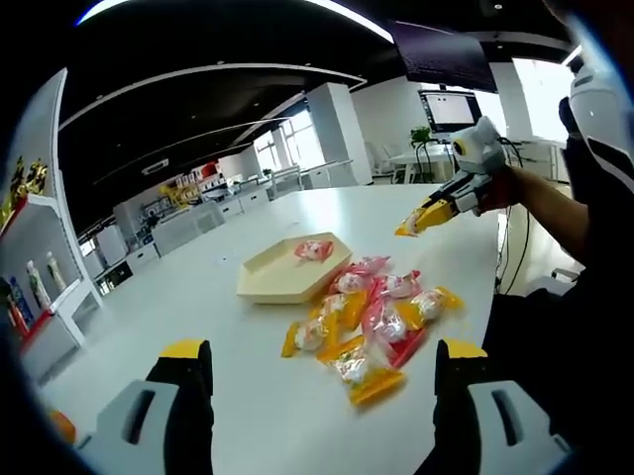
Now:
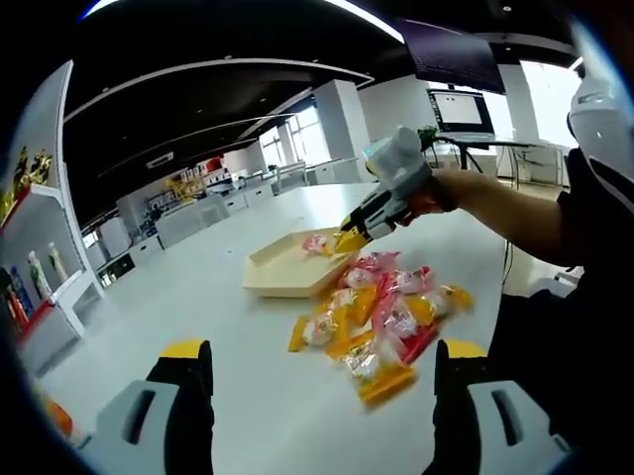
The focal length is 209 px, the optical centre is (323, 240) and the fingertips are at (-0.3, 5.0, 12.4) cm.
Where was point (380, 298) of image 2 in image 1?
[371, 303]
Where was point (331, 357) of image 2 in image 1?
[322, 362]
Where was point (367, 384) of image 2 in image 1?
[356, 388]
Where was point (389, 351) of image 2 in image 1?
[379, 356]
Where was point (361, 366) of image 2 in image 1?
[350, 371]
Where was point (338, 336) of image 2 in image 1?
[328, 342]
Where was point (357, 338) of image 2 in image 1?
[347, 343]
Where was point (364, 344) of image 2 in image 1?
[353, 349]
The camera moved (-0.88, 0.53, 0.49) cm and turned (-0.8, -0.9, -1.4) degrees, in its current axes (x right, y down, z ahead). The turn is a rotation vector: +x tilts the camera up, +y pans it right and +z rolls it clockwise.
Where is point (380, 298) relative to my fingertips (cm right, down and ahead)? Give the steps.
In image 1: (371, 303)
Lens distortion: small
With the camera's turn undone = (371, 303) rotated by (0.8, 0.9, 1.4) degrees = (373, 301)
Disparity in x = 373 − 380 = -7 px, too small to triangulate
Depth by eye ≈ 24.1 cm
Right of the camera ≈ 7.0 cm
Down from the camera ≈ 7.0 cm
From the fingertips = (right, down, depth) − fingertips = (7.0, 7.0, 24.1) − (-0.3, 5.0, 12.4) = (7.3, 2.0, 11.7) cm
Between the fingers? no
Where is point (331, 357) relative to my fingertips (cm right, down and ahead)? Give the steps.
In image 1: (322, 362)
Lens distortion: too large to triangulate
Depth by eye ≈ 17.7 cm
Right of the camera ≈ 0.8 cm
Down from the camera ≈ 11.2 cm
From the fingertips = (right, down, depth) − fingertips = (0.8, 11.2, 17.7) − (-0.3, 5.0, 12.4) = (1.1, 6.2, 5.3) cm
Between the fingers? no
